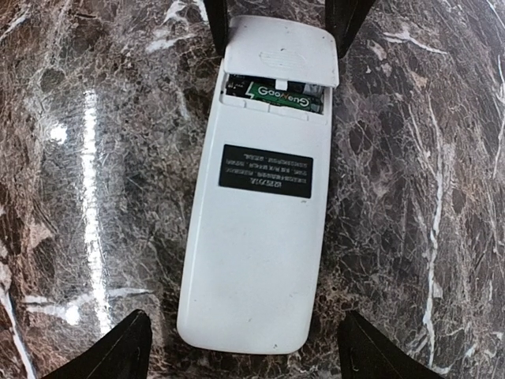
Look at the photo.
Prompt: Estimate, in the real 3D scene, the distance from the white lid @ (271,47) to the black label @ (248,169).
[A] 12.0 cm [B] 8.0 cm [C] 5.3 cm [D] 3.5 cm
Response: C

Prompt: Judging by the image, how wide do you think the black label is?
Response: 1.6 cm

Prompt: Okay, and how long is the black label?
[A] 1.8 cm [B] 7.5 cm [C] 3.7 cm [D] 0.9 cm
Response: C

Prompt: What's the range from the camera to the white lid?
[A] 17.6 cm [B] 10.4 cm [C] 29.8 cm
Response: B

